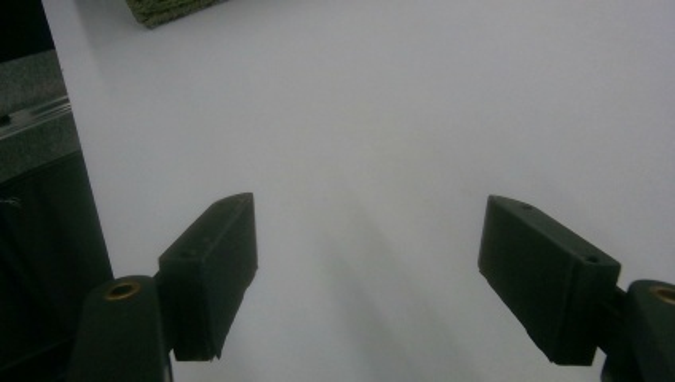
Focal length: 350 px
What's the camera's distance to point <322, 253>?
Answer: 18.9 centimeters
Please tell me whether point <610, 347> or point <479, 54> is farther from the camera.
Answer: Point <479, 54>
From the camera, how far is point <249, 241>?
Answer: 9.9 centimeters
